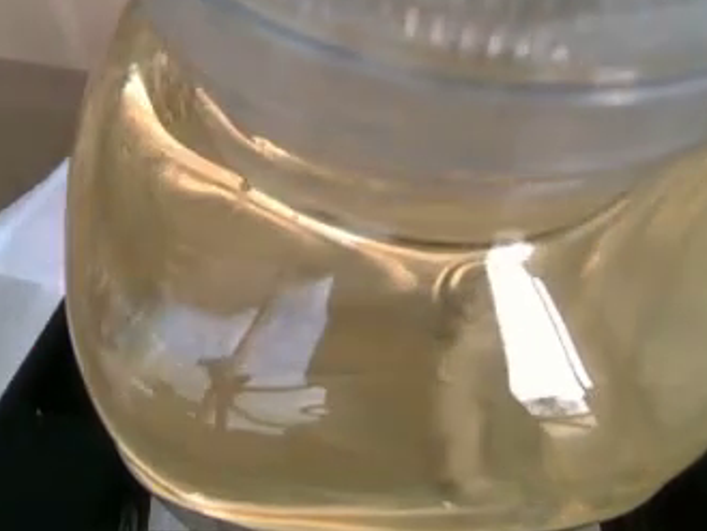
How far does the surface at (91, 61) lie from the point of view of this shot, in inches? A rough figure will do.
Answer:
24 inches
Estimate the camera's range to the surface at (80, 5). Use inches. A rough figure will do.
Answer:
22 inches
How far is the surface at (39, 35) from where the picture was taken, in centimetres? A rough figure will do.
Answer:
59 centimetres
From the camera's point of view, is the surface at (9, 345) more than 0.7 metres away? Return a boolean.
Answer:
false
